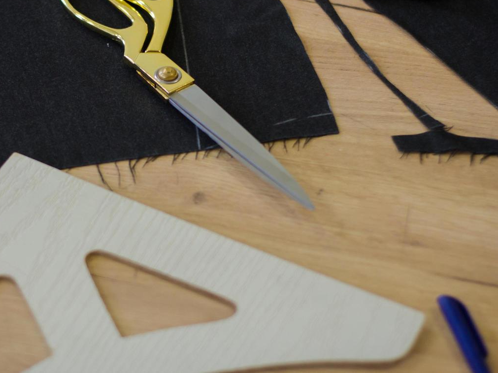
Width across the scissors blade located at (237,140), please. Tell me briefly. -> Close to 1.9 cm.
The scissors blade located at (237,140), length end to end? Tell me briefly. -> About 11.7 cm, I think.
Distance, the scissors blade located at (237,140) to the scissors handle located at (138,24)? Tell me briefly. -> Looks like 12.5 cm.
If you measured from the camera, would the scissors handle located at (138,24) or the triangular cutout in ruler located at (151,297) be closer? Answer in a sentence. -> It's the triangular cutout in ruler.
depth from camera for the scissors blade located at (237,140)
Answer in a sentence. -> That's 63.0 cm.
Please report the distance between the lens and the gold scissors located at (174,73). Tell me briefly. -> About 66.2 cm.
